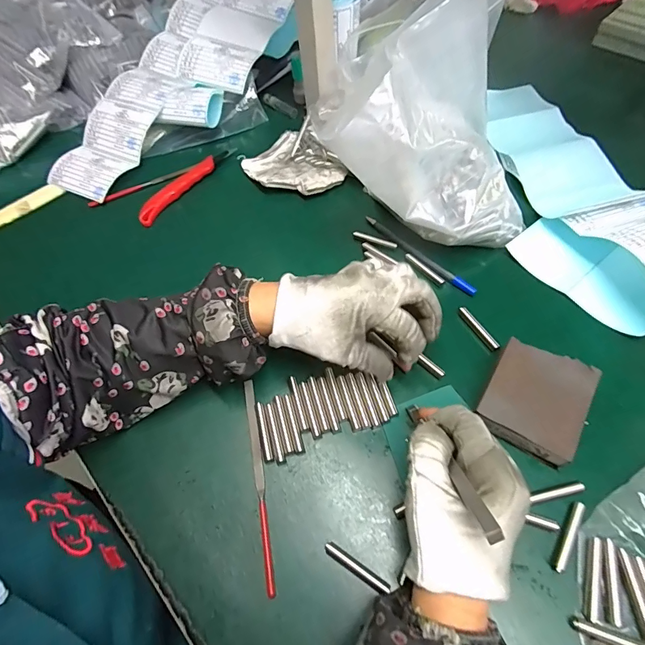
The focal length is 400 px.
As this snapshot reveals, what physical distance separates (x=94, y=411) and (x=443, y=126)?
36.0 cm

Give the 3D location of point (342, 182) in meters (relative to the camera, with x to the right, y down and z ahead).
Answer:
(0.023, -0.164, 0.471)

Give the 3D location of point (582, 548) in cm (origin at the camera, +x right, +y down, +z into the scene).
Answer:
(17.3, 15.1, 26.7)

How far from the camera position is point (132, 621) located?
22.4 cm

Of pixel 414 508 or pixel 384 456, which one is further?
pixel 384 456

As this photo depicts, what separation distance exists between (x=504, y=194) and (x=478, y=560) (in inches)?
12.70

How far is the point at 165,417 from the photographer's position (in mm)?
336

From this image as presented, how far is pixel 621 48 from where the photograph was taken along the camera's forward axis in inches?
23.00

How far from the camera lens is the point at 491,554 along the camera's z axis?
21.8 centimetres

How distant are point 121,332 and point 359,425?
0.192 meters

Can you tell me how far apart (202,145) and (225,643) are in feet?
1.749

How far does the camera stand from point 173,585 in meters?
0.271

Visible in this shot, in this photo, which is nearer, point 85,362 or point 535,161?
point 85,362

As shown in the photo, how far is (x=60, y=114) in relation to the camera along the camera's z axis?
1.865ft

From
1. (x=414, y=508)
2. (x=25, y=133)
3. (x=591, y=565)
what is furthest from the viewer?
(x=25, y=133)

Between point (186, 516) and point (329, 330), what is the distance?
0.172m

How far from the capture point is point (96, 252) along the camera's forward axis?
0.493 meters

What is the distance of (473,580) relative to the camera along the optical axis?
210 mm

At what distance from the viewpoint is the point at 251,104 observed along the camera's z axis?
1.743 feet

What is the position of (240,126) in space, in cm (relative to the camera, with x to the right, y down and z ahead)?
(-11.1, -26.7, 54.4)

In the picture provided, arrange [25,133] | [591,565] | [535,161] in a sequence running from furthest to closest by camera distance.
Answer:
[25,133] → [535,161] → [591,565]

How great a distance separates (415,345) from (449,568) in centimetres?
14.1

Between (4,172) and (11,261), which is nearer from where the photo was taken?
(11,261)
